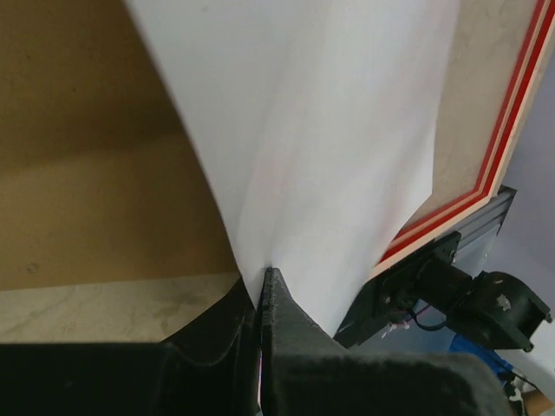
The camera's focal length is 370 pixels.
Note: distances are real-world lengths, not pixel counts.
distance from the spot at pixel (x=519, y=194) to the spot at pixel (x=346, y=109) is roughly 58.0 cm
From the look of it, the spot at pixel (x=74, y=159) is 17.6 cm from the camera.
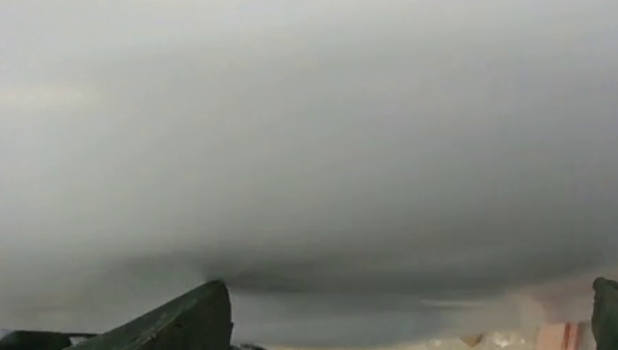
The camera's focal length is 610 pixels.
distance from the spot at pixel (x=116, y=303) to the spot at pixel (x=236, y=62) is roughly 7.6 cm
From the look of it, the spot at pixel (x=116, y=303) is 15.8 cm from the camera.
